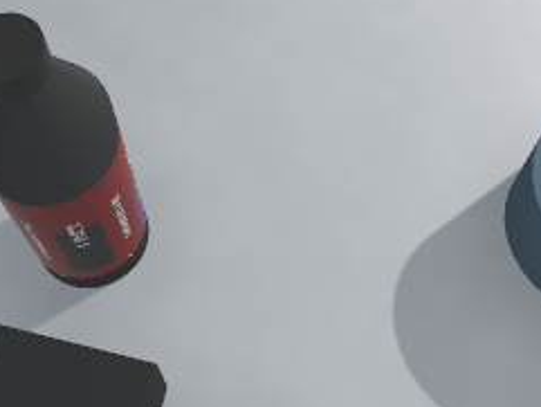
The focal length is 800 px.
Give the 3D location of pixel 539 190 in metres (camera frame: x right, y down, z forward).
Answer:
(0.120, -0.006, 0.382)

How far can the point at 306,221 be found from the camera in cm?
42.7

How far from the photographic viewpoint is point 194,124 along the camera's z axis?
17.80 inches

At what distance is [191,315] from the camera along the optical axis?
0.40 metres

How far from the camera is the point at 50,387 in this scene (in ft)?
1.12

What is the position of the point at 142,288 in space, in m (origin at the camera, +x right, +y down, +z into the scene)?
(-0.067, 0.044, 0.409)

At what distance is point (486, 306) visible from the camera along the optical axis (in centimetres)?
40.7

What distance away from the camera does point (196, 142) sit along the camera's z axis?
447 mm

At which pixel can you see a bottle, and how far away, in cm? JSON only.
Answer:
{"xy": [52, 154], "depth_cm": 29.9}

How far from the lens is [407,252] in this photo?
1.376ft

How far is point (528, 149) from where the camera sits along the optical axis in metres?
0.45
